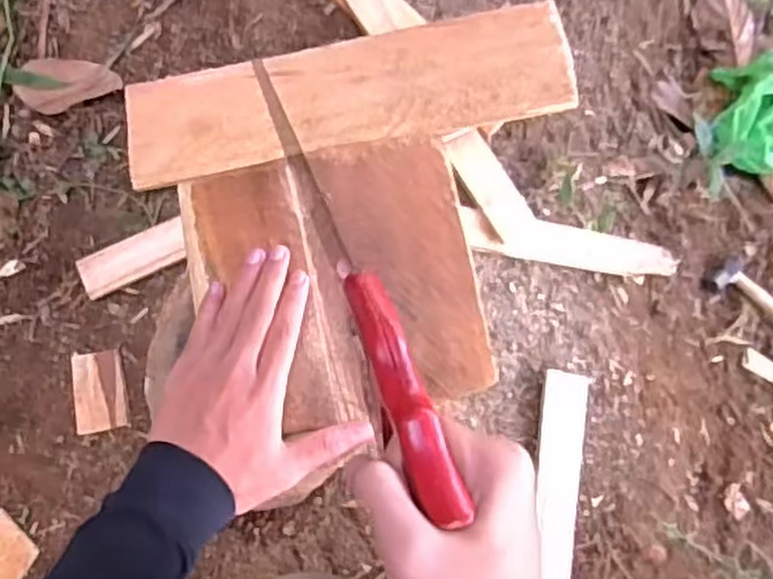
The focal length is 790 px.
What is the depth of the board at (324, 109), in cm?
71.6
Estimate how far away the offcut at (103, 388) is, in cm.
69.9
